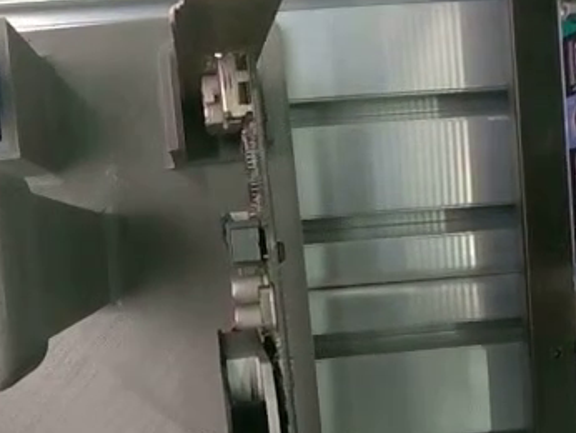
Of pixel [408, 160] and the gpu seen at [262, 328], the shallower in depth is the gpu seen at [262, 328].
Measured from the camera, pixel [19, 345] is 8 centimetres away.
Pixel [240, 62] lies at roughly 14 centimetres from the camera.
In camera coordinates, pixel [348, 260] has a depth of 23 centimetres.
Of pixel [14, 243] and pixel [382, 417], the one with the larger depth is pixel [382, 417].
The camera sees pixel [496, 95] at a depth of 23 centimetres.
